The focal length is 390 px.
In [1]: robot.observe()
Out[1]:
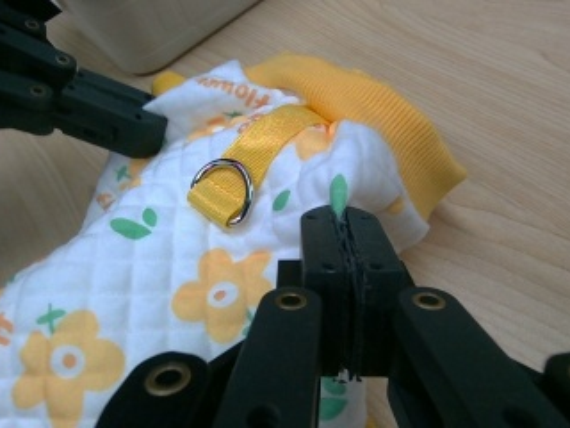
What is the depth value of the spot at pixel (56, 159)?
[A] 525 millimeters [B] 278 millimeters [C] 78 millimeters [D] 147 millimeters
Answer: [B] 278 millimeters
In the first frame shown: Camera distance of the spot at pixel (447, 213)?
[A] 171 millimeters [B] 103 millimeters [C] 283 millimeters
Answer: [A] 171 millimeters
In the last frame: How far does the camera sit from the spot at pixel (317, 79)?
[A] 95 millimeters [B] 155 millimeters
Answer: [B] 155 millimeters
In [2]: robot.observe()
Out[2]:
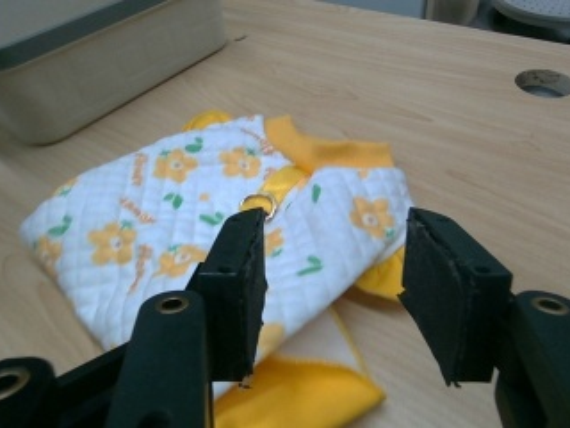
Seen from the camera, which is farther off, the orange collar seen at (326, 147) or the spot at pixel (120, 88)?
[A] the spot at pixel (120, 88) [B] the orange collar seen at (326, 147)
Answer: [A] the spot at pixel (120, 88)
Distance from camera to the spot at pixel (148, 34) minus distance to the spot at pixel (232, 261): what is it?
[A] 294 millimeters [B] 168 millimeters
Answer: [A] 294 millimeters
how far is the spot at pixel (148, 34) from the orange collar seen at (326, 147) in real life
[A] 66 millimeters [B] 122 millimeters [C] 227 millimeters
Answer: [C] 227 millimeters
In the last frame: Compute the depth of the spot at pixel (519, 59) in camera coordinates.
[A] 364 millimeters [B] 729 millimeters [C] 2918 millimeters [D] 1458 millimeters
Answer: [A] 364 millimeters
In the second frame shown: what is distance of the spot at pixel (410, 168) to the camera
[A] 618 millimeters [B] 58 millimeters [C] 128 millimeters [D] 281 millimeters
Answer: [D] 281 millimeters
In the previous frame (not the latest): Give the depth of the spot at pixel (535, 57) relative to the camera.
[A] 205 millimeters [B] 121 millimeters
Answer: [A] 205 millimeters
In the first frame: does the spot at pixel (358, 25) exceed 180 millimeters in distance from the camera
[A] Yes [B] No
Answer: [A] Yes
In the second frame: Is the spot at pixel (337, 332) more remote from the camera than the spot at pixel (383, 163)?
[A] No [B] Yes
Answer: [A] No
